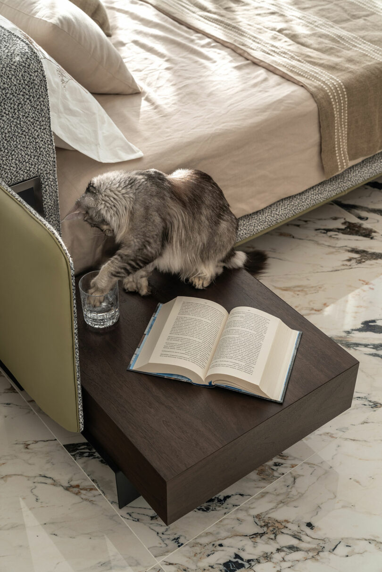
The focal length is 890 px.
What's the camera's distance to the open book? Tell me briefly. The camera is 166cm from the open book.
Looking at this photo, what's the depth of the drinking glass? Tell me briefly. Depth: 171cm.
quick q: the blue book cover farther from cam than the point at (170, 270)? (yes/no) no
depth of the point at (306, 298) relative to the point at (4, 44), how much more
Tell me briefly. 55cm, approximately.
